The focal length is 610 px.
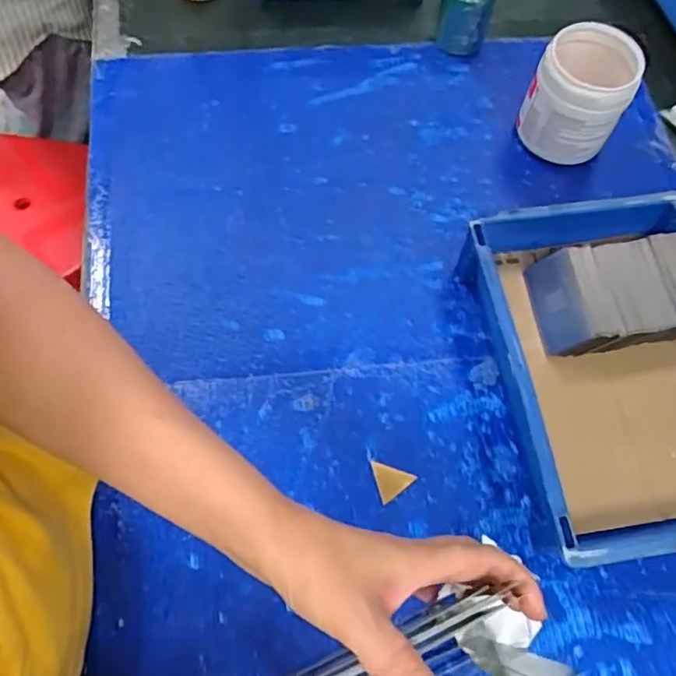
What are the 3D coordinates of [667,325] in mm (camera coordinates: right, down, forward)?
(280, -11, 515)

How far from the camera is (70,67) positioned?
3.271 ft

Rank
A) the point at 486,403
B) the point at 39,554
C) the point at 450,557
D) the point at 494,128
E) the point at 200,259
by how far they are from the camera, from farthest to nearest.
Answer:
the point at 494,128 > the point at 200,259 > the point at 486,403 > the point at 39,554 > the point at 450,557

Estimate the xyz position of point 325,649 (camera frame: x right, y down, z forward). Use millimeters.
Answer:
(-10, 241, 468)

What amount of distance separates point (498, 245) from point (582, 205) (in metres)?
0.082

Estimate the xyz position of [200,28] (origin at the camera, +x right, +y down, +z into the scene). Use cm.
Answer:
(-16.9, -38.1, 74.7)

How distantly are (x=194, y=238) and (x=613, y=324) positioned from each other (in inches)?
15.87

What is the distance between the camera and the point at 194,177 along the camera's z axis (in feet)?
2.121

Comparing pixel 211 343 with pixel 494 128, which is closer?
pixel 211 343

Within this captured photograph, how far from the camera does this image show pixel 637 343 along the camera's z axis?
21.77 inches

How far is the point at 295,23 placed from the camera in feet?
2.449

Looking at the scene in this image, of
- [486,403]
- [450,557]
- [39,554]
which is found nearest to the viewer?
[450,557]

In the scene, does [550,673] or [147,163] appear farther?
[147,163]

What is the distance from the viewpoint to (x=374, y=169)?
0.655 m

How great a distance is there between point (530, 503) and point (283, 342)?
0.259m

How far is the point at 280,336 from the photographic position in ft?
1.864

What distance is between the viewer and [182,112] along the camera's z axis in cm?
67.5

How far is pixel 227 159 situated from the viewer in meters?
0.653

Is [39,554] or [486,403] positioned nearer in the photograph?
[39,554]

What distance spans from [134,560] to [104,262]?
0.939 ft

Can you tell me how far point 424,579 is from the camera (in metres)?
0.309

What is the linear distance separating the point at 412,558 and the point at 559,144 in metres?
0.483

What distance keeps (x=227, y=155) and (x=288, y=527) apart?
0.467 m
